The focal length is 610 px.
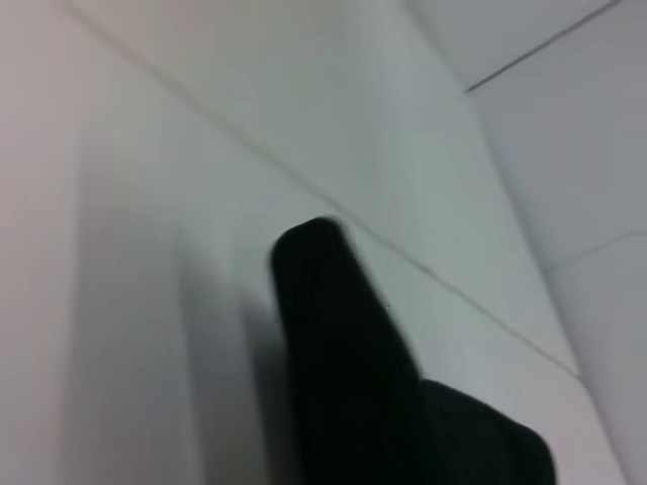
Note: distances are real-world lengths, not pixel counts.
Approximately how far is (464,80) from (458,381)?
74.2 cm

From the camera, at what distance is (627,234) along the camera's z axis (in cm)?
86.2

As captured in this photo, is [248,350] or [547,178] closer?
[248,350]

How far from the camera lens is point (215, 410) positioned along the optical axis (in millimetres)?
241

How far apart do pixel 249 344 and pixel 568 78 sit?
2.891 feet

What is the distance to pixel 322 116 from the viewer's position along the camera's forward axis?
50.5 centimetres

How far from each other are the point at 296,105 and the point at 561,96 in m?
0.67

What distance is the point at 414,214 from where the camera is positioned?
23.04 inches

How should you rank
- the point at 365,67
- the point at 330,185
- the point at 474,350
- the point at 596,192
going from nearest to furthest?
the point at 330,185 < the point at 474,350 < the point at 365,67 < the point at 596,192

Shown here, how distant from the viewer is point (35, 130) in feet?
0.78

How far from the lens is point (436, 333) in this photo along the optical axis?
1.588 feet

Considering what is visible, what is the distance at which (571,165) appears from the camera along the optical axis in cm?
94.2

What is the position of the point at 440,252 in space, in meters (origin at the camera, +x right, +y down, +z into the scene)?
(0.120, 0.006, 0.597)

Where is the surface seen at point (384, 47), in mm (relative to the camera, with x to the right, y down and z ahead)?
(89, -259, 808)

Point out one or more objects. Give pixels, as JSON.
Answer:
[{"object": "black cloth peak", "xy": [334, 334]}]

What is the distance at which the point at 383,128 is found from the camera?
63.4 cm

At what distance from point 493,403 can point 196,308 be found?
0.33m
